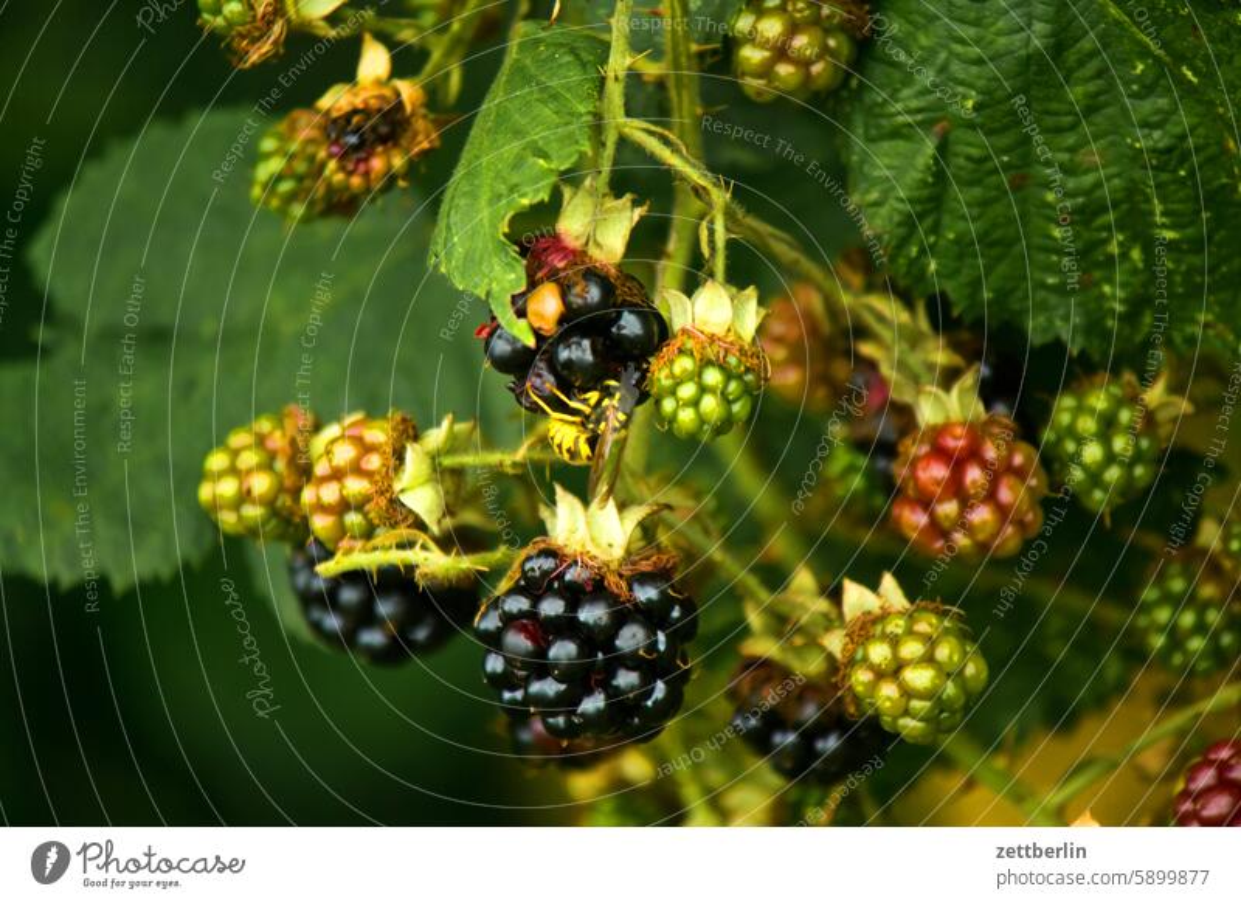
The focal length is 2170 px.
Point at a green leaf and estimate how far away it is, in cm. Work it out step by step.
Location: (205, 348)
Edge pixels: (5, 469), (424, 213)
Size in pixels = sqrt((424 - 5)^2 + (469 - 213)^2) = 491 px
Physical size: about 5.8 cm
Depth = focal length * physical size / size in pixels = 2170 * 5.8 / 491 = 25.6 cm
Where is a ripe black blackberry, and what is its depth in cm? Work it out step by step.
Location: (590, 632)
Edge pixels: (568, 495), (605, 737)
Size in pixels = sqrt((605 - 568)^2 + (737 - 495)^2) = 245 px
Physical size: about 2.2 cm
Depth = focal length * physical size / size in pixels = 2170 * 2.2 / 245 = 19.5 cm
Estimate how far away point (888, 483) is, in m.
0.224
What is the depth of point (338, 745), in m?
0.260
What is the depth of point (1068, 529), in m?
0.233
